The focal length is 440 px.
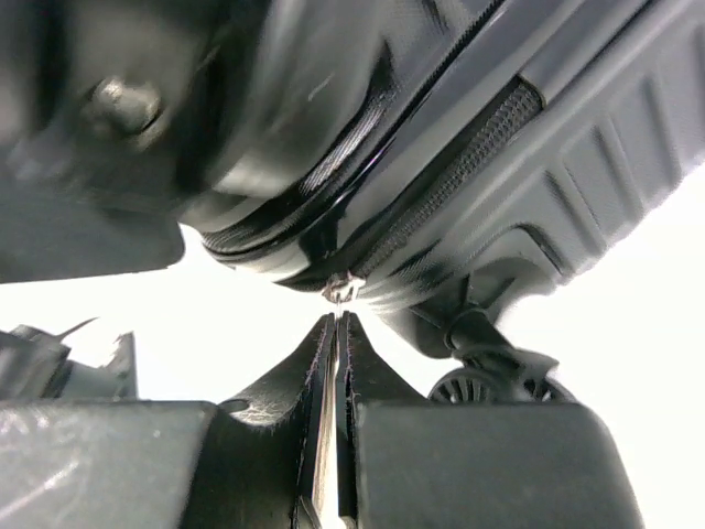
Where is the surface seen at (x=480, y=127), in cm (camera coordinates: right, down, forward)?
(3.0, -3.6, 10.5)

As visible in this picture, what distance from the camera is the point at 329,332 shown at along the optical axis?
0.124 metres

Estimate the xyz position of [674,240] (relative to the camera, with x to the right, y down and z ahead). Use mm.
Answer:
(136, -15, 182)

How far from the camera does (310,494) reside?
0.061 meters

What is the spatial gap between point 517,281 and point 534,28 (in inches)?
3.64

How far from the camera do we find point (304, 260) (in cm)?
13.0

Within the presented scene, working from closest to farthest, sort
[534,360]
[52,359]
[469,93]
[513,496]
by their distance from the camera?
[513,496] < [469,93] < [534,360] < [52,359]

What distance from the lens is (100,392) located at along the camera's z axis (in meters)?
0.437

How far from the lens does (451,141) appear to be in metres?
0.107

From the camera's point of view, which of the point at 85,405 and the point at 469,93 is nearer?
the point at 85,405

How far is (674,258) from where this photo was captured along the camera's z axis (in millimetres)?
179

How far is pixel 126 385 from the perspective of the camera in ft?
1.505

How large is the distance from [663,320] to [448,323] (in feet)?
0.292

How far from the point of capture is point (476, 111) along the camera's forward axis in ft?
0.336

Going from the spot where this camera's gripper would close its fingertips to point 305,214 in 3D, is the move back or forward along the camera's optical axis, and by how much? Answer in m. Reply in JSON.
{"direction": "back", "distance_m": 0.031}

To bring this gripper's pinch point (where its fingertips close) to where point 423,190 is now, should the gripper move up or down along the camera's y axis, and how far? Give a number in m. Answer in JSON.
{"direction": "up", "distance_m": 0.041}

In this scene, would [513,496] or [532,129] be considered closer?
[513,496]

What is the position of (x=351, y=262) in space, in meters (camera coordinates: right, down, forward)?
(-0.001, -0.003, 0.131)

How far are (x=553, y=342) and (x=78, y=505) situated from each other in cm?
19.7

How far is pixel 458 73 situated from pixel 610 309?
13.8cm

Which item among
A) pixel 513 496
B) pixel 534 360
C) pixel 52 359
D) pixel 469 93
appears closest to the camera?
pixel 513 496

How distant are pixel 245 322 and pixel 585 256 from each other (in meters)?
0.292

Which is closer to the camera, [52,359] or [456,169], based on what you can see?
[456,169]

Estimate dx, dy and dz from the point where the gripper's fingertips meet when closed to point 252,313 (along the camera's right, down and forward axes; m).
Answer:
(-0.086, 0.016, 0.232)

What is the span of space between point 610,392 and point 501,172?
4.39 inches

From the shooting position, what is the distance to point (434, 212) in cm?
11.7

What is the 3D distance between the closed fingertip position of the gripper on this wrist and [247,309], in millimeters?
261
